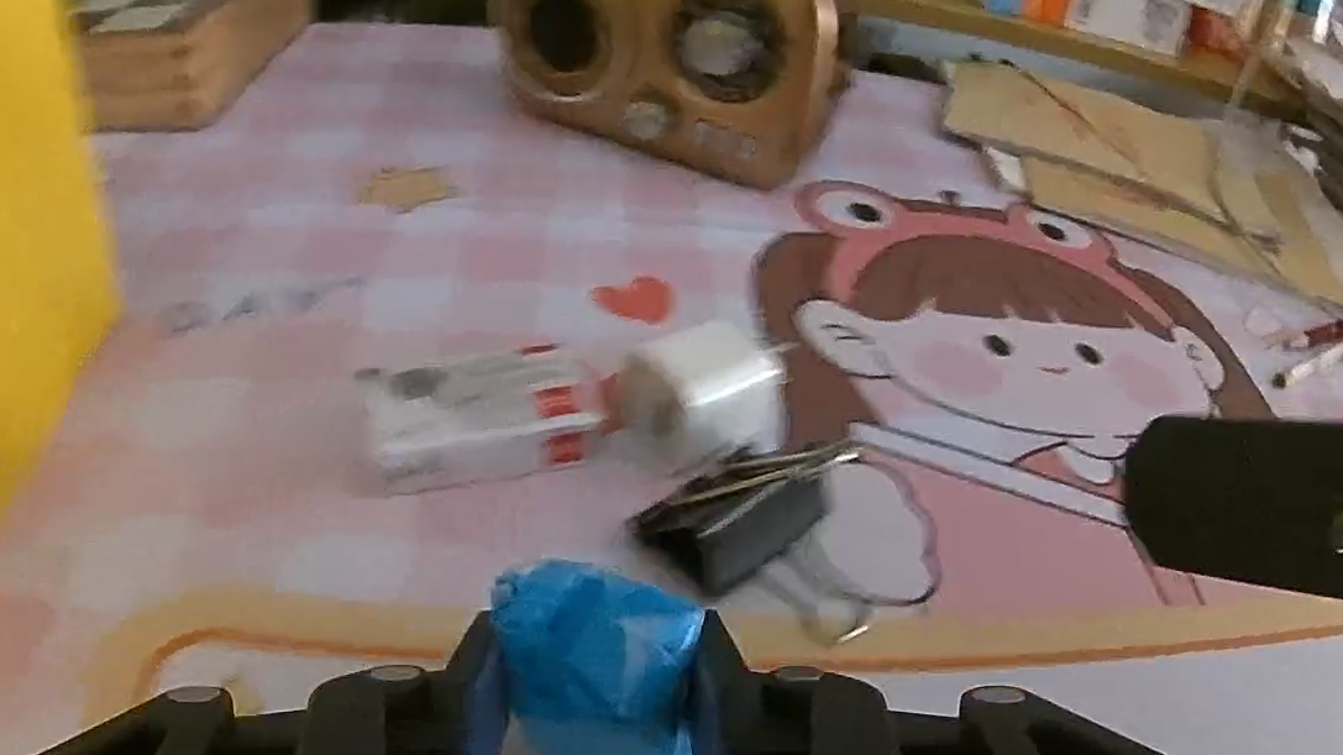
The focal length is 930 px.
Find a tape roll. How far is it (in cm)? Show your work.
Location: (701, 391)
Edges: (620, 412), (784, 374)
Apparent size = √((784 − 620)² + (412 − 374)²) = 168 px
Physical size ≈ 4.0 cm
Depth = focal length × physical size ÷ apparent size = 930 × 4.0 ÷ 168 = 22.1 cm
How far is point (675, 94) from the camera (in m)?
0.319
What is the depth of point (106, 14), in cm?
32.7
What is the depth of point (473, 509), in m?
0.206
